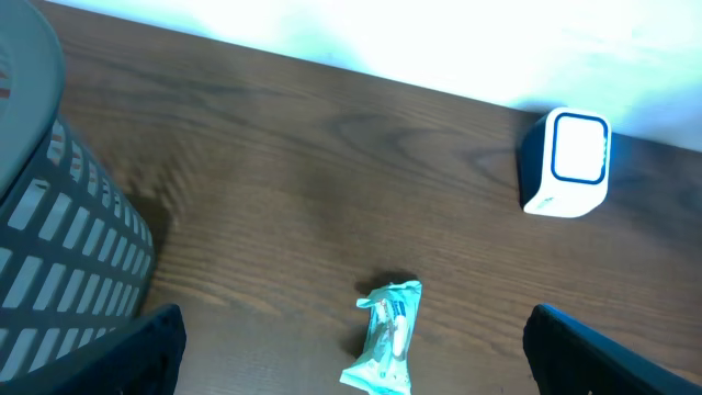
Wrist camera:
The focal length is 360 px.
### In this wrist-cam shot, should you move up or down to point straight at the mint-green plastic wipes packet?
Down.

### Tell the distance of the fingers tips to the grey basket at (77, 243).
Roughly 21.9 cm.

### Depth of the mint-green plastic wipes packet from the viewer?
Roughly 34.7 cm.

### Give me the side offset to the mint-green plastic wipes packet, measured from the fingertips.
2.5 cm right.

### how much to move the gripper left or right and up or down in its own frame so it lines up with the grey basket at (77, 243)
17.7 cm left / 5.3 cm down.

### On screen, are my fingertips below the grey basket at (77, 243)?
Yes.

